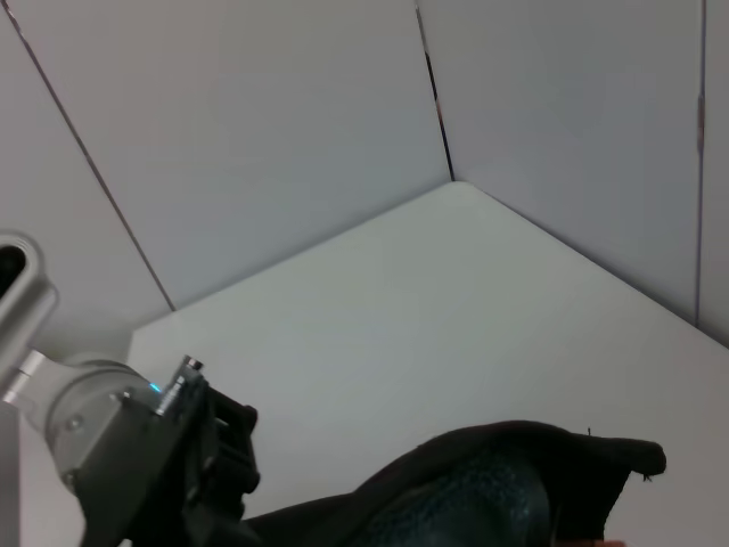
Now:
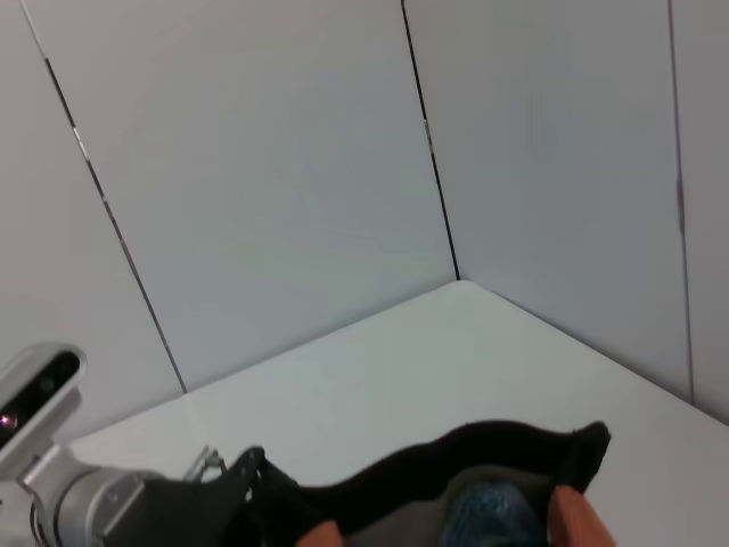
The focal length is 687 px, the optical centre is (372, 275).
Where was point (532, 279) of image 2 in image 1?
[531, 186]
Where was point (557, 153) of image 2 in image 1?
[563, 54]
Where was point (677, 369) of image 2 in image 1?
[683, 287]
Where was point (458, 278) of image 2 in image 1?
[453, 179]
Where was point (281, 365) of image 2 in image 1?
[271, 280]
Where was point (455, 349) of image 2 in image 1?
[450, 262]
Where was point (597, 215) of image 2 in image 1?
[605, 126]
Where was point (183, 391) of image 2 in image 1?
[171, 309]
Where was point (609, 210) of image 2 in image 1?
[620, 121]
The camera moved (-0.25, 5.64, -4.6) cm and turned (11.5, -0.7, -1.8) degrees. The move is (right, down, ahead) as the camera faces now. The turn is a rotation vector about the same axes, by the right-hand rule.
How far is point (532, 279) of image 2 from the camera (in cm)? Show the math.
Match in image 1: (531, 186)
Lens distortion: small
Without the rotation = (531, 186) rotated by (-11.5, 0.7, 1.8) degrees = (540, 330)
Disparity in y = 330 - 279 = 51 px
Pixels from centre = 330 - 275 = 55 px
Depth = (focal length * move down - pixels from centre * move ahead) / disparity = (687 * 5.64 - 55 * (-4.6)) / 51 = (3874.68 - (-253)) / 51 = 4127.68 / 51 = 80.9 cm
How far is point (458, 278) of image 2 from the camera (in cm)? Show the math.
Match in image 1: (453, 179)
Lens distortion: small
Without the rotation = (453, 179) rotated by (-11.5, 0.7, 1.8) degrees = (462, 320)
Disparity in y = 320 - 278 = 42 px
Pixels from centre = 320 - 275 = 45 px
Depth = (focal length * move down - pixels from centre * move ahead) / disparity = (687 * 5.64 - 45 * (-4.6)) / 42 = (3874.68 - (-207)) / 42 = 4081.68 / 42 = 97.2 cm
